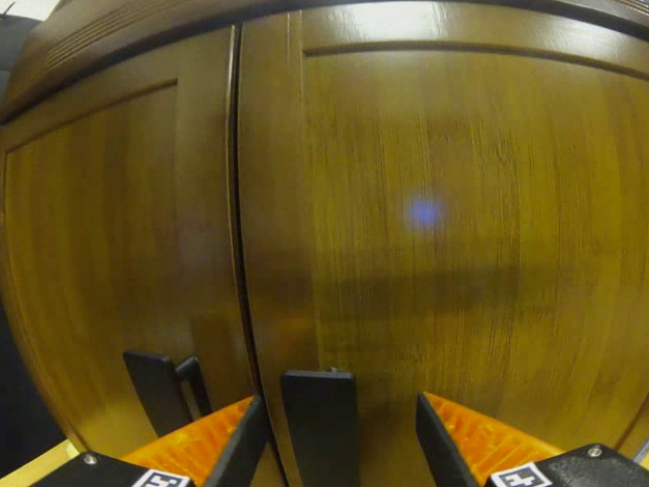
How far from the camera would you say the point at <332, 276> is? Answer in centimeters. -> 13.9 cm
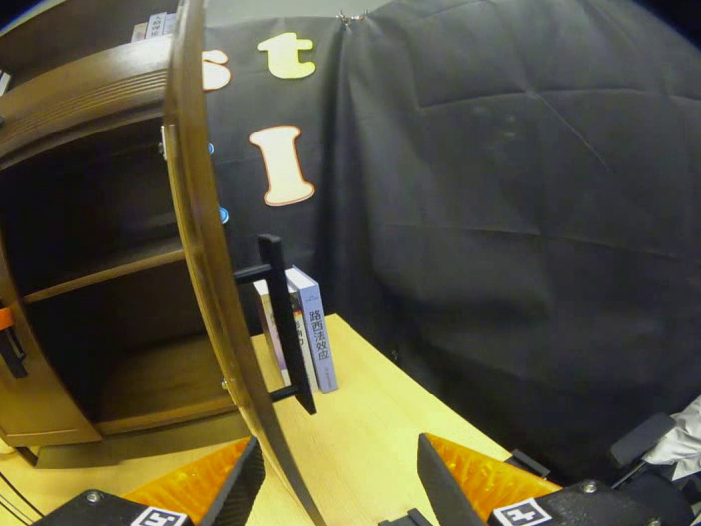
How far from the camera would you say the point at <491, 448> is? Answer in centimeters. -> 38.7 cm
